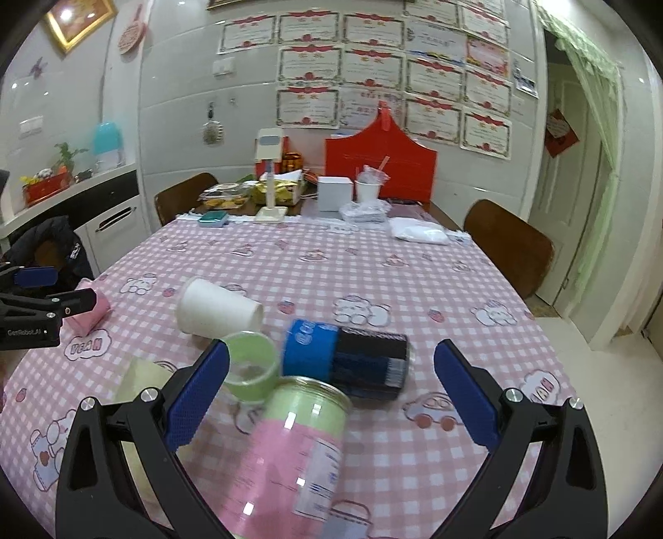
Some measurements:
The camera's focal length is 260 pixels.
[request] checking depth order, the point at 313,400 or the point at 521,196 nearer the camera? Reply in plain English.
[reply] I'd say the point at 313,400.
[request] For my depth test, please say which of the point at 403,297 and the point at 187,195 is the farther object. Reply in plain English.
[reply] the point at 187,195
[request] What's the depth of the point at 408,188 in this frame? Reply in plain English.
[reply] 34.8 in, roughly.
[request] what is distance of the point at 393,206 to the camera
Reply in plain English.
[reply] It's about 31.1 in away.
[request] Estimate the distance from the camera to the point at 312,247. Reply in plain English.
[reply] Its depth is about 20.1 in.
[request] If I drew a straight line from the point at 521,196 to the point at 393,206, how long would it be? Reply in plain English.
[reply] Close to 33.2 in.
